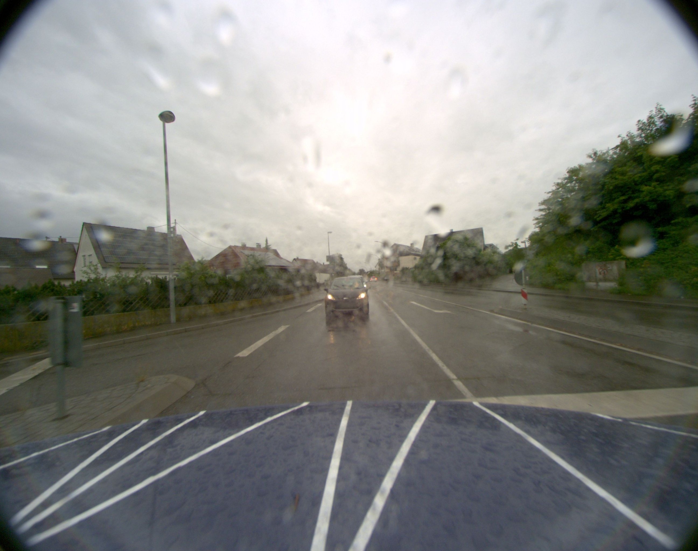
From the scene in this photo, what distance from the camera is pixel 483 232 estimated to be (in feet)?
140

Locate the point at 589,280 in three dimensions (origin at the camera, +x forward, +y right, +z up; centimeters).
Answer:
(1410, 1377, -12)

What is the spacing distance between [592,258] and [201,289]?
22.1 m

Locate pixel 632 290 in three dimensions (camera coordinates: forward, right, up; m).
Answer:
(11.74, 13.53, -0.59)

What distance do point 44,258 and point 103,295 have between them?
44.1 metres

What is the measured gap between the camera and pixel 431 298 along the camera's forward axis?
50.5ft

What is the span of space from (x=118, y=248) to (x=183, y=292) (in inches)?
953

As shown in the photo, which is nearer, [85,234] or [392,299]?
[392,299]

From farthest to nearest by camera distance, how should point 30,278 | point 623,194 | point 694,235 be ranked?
1. point 30,278
2. point 623,194
3. point 694,235

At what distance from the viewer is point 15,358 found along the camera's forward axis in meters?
6.81

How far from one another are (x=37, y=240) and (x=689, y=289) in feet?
214

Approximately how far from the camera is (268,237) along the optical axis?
172 feet

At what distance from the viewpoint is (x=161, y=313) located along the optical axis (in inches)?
370

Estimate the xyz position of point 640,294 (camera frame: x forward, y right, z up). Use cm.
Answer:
(1128, 1334, -74)

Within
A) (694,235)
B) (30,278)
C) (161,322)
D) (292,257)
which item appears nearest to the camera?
(161,322)

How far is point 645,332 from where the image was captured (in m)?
5.34

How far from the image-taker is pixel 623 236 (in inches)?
541

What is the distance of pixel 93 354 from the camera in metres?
6.67

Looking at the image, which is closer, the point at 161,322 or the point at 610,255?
the point at 161,322

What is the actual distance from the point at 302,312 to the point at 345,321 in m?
3.36

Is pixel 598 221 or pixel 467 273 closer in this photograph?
pixel 598 221

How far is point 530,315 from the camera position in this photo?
311 inches

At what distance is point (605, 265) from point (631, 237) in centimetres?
239
